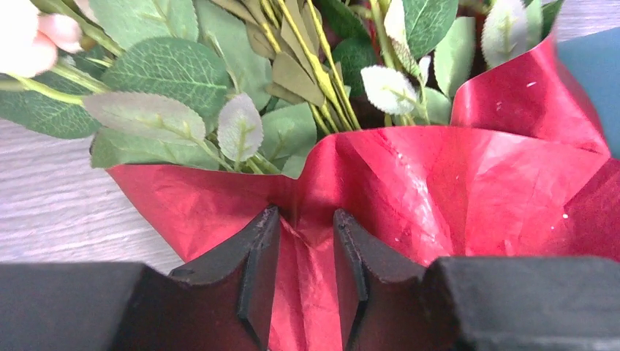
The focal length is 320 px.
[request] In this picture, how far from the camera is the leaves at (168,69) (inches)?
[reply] Approximately 5.2 in
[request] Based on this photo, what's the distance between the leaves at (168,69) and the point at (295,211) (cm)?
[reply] Approximately 8.1 cm
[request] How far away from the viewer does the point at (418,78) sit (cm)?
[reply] Approximately 15.4 cm
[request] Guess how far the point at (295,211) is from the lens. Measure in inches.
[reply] Approximately 5.7 in
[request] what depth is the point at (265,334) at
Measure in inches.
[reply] Approximately 3.9 in
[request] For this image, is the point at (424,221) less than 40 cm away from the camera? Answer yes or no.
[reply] Yes
